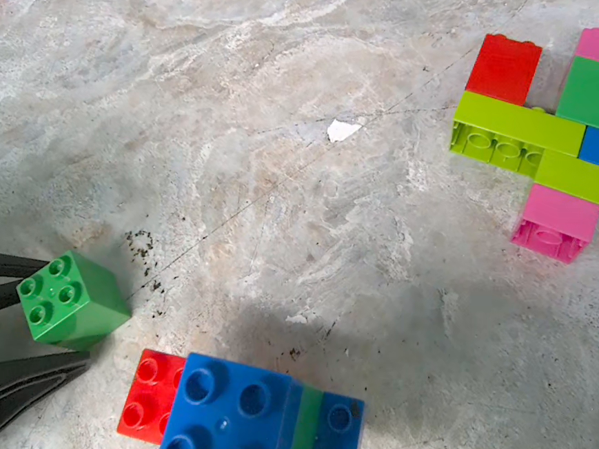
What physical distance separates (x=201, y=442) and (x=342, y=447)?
0.066m

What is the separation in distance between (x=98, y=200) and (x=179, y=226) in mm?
60

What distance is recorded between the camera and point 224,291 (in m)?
0.268

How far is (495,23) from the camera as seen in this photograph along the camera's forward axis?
1.008 ft

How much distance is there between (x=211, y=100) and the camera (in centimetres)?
32.2

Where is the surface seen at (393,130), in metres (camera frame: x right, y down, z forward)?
(0.061, -0.055, 0.290)

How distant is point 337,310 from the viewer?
253 millimetres

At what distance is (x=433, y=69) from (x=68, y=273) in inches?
9.68

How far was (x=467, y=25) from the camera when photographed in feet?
1.019

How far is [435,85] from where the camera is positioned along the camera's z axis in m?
0.297

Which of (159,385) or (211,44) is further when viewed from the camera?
(211,44)

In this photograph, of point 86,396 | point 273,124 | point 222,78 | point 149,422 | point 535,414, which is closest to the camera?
point 149,422

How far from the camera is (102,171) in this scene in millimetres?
314

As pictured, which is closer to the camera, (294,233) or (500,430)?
(500,430)

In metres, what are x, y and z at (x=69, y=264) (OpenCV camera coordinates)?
(-0.120, 0.020, 0.252)

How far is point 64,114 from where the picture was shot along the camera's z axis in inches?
13.33

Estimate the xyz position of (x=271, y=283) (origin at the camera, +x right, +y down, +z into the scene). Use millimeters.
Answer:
(-15, 31, 266)

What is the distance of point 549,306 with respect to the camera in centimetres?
23.5

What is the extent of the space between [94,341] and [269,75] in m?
0.191

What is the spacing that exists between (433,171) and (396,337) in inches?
3.75

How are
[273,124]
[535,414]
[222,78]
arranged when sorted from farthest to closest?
[222,78], [273,124], [535,414]

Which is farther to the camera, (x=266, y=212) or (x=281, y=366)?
(x=266, y=212)

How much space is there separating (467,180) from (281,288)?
0.123m
